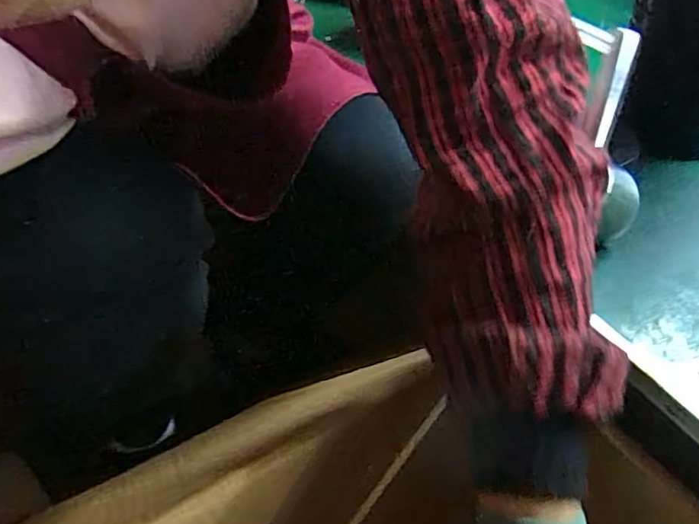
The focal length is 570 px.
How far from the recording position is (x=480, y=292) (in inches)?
11.21

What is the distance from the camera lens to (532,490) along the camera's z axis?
0.261 m

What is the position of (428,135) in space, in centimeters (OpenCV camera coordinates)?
(4.0, -6.0, 27.7)

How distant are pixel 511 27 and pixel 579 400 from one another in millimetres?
174

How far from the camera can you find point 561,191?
0.891 feet

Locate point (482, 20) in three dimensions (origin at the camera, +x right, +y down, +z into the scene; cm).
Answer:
(5.9, -10.4, 24.6)

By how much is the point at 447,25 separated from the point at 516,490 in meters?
0.218

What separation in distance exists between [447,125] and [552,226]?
7.1 centimetres

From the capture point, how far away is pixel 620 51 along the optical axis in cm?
35.2

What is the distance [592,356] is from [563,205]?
7.7 cm

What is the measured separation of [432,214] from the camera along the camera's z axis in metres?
0.302

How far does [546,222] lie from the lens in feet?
0.896

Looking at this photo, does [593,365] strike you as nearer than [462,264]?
Yes

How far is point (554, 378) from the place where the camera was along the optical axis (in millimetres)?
256

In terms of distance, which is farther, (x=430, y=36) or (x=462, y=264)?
(x=462, y=264)

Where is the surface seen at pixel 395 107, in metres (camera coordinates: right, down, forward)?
(0.026, -0.075, 0.289)

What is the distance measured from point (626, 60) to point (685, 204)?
0.148 metres

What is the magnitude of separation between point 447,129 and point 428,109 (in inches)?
0.49

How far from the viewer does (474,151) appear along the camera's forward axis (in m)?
0.272

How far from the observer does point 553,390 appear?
256mm
